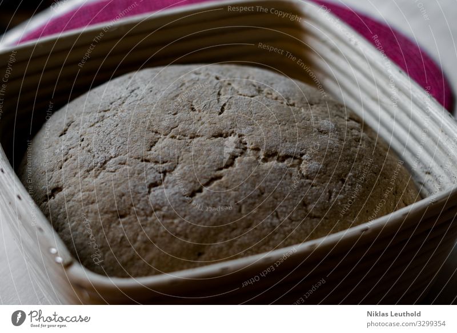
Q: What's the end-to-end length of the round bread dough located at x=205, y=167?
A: approx. 200 mm
